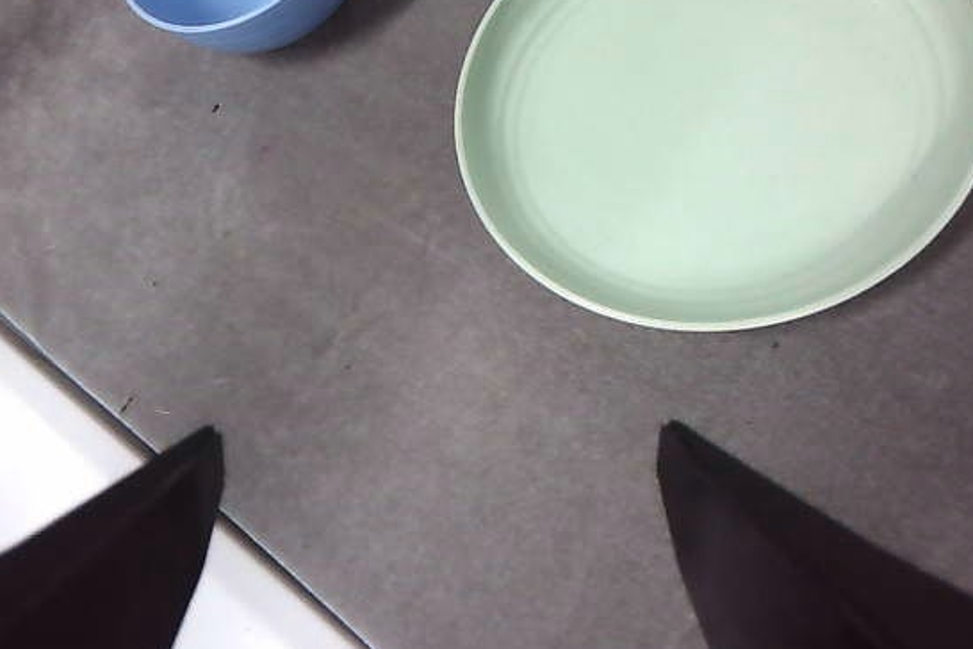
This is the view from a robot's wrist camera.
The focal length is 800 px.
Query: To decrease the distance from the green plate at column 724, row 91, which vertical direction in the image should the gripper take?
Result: up
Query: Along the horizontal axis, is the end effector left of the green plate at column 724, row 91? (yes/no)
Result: Yes
